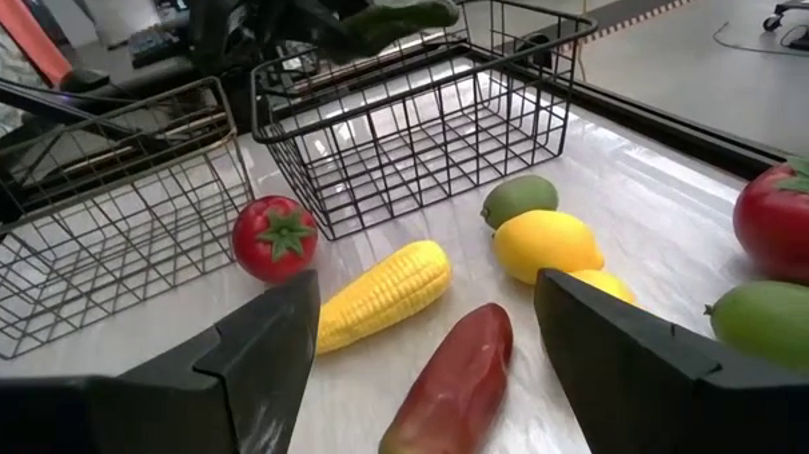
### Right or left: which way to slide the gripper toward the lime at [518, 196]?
Right.

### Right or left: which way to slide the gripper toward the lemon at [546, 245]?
Right.

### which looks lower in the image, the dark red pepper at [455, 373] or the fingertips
The dark red pepper at [455, 373].

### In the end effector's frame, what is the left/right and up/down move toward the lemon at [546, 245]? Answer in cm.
9.2 cm to the right and 5.9 cm down.

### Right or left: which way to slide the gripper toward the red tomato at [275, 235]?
Left.

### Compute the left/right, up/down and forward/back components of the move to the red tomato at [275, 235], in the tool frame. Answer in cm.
9.8 cm to the left, 7.7 cm down and 21.8 cm forward.

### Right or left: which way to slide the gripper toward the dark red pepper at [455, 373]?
Right.

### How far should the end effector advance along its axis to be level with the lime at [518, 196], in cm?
22.0 cm.

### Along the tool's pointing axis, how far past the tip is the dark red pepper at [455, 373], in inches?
3.6 in.

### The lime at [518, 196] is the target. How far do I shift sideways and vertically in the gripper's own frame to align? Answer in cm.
8.9 cm to the right and 4.5 cm down.

